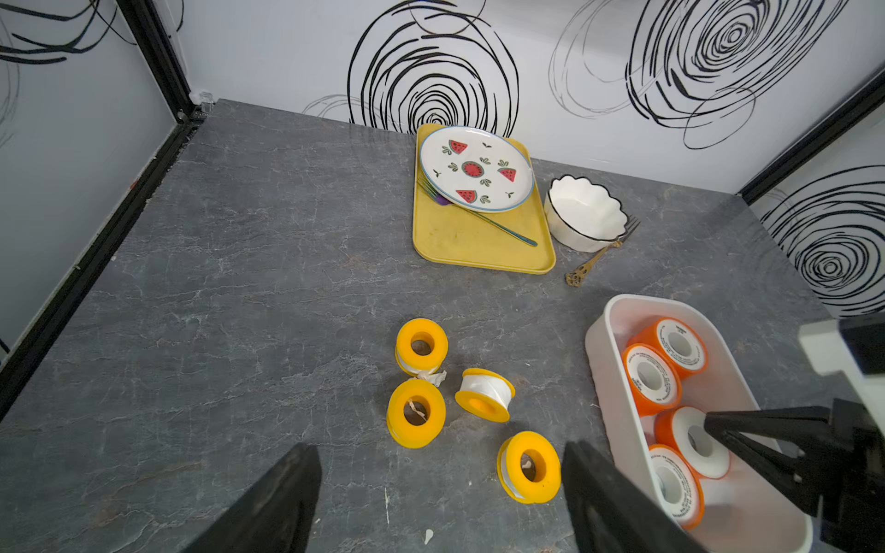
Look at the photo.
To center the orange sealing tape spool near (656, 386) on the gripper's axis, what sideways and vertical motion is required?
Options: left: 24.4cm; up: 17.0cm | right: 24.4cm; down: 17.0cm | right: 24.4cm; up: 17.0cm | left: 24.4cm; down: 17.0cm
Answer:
right: 24.4cm; down: 17.0cm
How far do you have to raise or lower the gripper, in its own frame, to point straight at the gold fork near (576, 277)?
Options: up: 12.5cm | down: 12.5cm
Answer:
down: 12.5cm
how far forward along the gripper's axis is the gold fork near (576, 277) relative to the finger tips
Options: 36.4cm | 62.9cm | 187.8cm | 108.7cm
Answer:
36.4cm
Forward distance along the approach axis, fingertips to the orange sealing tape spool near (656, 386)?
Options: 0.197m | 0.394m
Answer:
0.197m
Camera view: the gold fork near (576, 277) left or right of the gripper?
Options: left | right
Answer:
right
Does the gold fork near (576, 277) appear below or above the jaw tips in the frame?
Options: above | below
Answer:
above
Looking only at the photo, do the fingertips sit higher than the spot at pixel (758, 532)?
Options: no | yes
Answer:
yes
